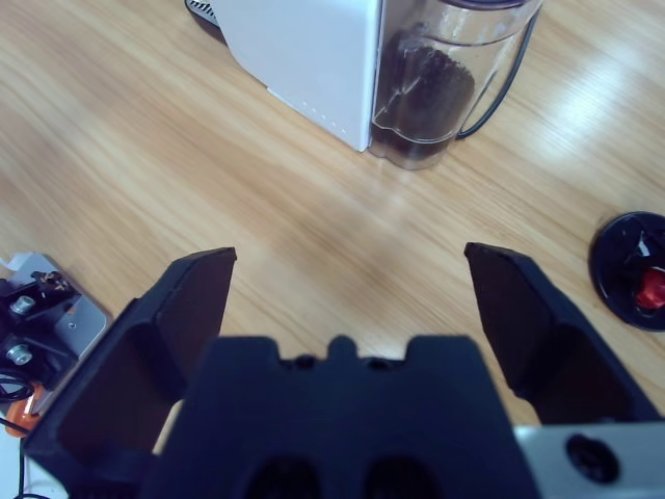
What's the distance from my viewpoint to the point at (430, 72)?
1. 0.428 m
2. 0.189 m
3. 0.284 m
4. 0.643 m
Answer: 2
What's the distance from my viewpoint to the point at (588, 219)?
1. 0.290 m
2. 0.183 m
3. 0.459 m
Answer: 1
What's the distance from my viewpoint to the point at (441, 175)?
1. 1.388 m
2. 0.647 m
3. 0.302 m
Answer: 3
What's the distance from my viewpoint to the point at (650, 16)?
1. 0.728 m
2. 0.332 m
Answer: 2
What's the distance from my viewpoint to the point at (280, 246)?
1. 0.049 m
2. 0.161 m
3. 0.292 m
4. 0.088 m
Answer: 3
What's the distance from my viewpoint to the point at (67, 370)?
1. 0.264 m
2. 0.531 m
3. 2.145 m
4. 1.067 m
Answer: 1
